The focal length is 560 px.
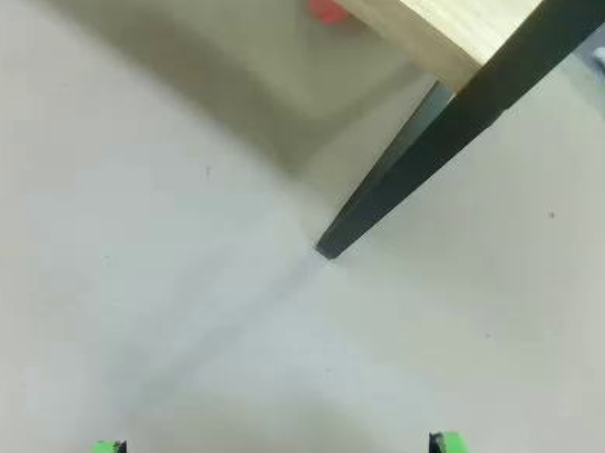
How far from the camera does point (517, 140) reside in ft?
1.05

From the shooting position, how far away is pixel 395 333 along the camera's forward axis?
270 mm

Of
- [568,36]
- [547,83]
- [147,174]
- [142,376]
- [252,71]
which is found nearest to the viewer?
[568,36]

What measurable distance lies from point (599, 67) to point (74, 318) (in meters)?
1.79

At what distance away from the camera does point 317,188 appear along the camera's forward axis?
0.28 meters

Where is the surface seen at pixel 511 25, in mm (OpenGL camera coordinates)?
(52, 50, -125)

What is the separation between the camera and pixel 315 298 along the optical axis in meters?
0.27

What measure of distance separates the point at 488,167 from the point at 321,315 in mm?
133

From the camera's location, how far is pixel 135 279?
249 mm

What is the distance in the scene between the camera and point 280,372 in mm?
252

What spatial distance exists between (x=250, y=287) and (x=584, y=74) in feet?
5.37

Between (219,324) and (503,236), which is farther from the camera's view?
(503,236)

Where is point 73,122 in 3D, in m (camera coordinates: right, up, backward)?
(-0.115, 0.055, -0.263)

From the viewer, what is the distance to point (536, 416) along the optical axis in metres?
0.28

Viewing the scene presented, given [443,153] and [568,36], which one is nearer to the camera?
[568,36]

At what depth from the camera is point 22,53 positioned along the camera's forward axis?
0.876 ft

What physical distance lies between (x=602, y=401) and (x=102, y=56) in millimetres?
346

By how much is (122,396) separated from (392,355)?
0.13m

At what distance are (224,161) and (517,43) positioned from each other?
189 millimetres

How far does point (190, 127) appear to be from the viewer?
27.5cm

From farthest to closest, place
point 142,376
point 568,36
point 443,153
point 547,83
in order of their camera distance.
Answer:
point 547,83, point 142,376, point 443,153, point 568,36

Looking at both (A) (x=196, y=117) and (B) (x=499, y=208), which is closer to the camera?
(A) (x=196, y=117)

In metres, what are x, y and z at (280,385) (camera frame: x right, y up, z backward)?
(-0.010, -0.074, -0.251)
